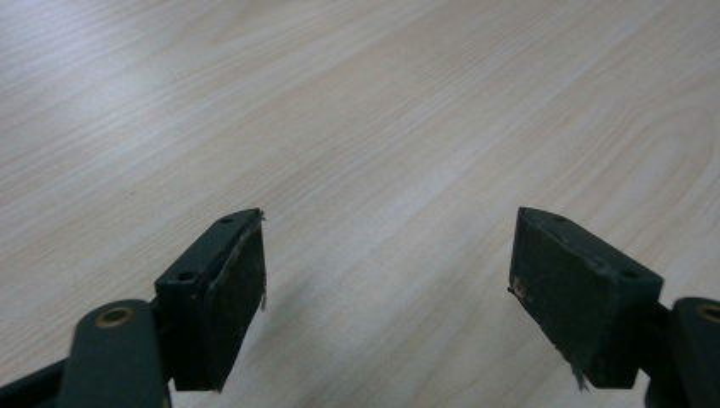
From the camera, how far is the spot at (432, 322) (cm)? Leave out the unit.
11.4
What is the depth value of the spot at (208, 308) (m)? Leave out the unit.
0.064
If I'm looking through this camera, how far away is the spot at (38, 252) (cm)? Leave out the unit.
12.3
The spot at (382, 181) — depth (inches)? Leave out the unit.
5.5
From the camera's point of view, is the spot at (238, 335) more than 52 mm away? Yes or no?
yes
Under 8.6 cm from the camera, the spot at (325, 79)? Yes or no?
no
